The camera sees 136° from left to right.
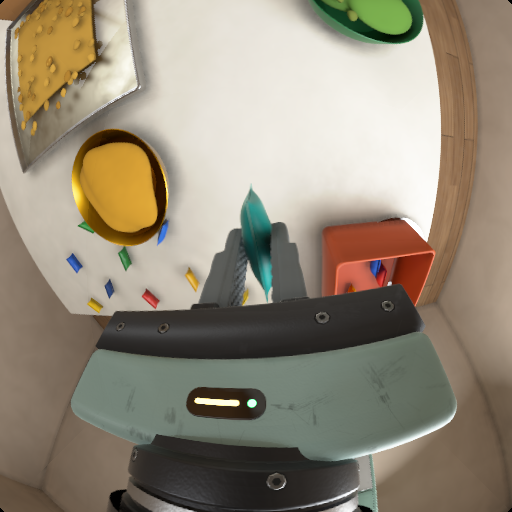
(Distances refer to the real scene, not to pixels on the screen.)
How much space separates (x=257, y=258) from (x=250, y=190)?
4.7 centimetres

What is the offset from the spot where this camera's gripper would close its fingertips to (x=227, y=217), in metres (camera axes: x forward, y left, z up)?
(0.392, 0.075, 0.085)

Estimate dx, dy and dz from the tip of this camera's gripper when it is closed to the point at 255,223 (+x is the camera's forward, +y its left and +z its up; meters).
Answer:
(-0.031, 0.003, 0.005)

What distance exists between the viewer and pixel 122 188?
394 mm

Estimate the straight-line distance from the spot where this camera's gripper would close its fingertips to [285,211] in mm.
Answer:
395

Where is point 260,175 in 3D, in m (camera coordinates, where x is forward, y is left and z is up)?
(0.479, -0.010, 0.187)

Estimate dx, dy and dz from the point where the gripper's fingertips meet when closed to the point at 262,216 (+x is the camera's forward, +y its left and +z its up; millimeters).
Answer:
(-28, -1, 10)

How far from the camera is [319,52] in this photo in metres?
0.302

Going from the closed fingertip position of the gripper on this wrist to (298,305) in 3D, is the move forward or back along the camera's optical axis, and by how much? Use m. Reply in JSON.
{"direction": "back", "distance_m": 0.088}

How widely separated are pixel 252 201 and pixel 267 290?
0.063 metres

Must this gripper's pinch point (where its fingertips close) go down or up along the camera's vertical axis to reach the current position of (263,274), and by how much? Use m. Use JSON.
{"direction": "down", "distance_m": 0.025}

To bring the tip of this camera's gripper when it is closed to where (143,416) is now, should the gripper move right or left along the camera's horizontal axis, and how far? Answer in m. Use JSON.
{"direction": "left", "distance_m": 0.030}

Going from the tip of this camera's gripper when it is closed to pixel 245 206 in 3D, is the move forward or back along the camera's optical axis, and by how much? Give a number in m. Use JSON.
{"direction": "back", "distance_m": 0.035}

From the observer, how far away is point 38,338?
1.286 meters

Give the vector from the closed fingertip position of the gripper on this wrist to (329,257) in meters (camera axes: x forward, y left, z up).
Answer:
(0.328, -0.167, -0.016)

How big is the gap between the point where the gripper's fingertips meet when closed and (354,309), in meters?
0.102

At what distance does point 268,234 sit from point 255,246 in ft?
0.050

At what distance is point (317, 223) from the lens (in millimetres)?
541

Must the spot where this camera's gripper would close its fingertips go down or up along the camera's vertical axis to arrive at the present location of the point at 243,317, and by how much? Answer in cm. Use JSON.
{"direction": "down", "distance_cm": 3.2}

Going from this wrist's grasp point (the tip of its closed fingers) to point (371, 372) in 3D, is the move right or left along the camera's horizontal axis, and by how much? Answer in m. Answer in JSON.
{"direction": "right", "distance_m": 0.024}
